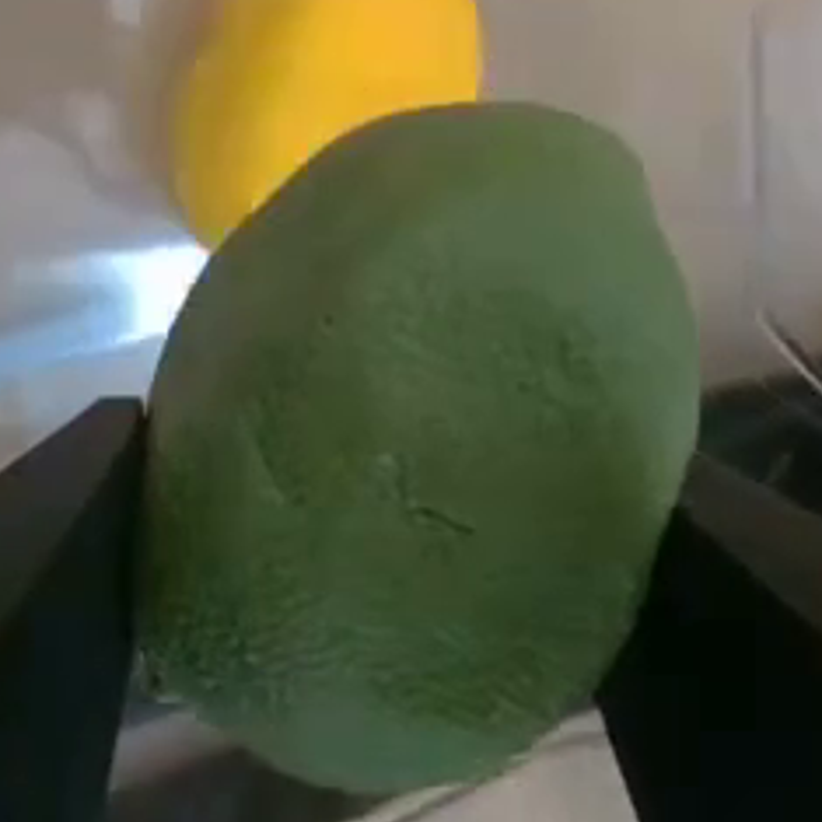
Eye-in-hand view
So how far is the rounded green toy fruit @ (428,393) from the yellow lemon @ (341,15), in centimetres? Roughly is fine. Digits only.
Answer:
12
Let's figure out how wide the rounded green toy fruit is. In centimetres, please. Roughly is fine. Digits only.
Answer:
4
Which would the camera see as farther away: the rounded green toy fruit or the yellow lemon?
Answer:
yellow lemon
